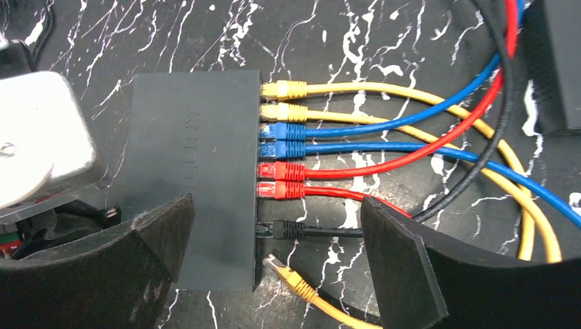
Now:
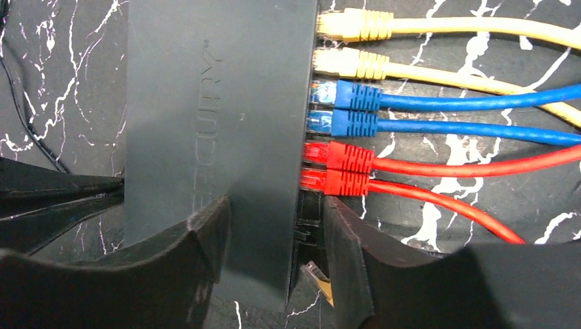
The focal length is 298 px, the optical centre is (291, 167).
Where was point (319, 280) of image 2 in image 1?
[277, 267]
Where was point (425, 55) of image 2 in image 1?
[330, 106]
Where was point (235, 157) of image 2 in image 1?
[210, 177]
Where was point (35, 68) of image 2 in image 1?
hidden
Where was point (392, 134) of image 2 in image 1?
[317, 156]
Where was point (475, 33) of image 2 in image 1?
[357, 92]
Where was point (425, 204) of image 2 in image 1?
[345, 201]
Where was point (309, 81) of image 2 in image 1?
[258, 123]
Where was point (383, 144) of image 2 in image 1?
[312, 163]
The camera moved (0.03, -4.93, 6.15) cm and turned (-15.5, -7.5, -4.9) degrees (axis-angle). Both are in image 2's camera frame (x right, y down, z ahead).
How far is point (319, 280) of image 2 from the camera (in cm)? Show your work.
Match in image 1: (277, 267)
Lens distortion: small
Corrected for the turn = (277, 267) rotated by (15.5, 7.5, 4.9) degrees = (311, 183)
Disparity in y = 183 − 280 = -97 px
Pixels from centre = 183 − 167 = 16 px
Depth = (focal length × move down − pixels from centre × move ahead) ÷ disparity = (298 × (-4.93) − 16 × 6.15) ÷ (-97) = (-1469.14 − 98.4) ÷ (-97) = -1567.54 ÷ (-97) = 16.2 cm
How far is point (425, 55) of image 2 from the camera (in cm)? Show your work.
Match in image 1: (330, 106)
Lens distortion: small
Corrected for the turn = (330, 106) rotated by (15.5, 7.5, 4.9) degrees = (386, 17)
Disparity in x = 386 − 425 = -39 px
Pixels from centre = 386 − 291 = 95 px
Depth = (focal length × move right − pixels from centre × move ahead) ÷ disparity = (298 × 0.03 − 95 × 6.15) ÷ (-39) = (8.94 − 584.25) ÷ (-39) = -575.31 ÷ (-39) = 14.8 cm
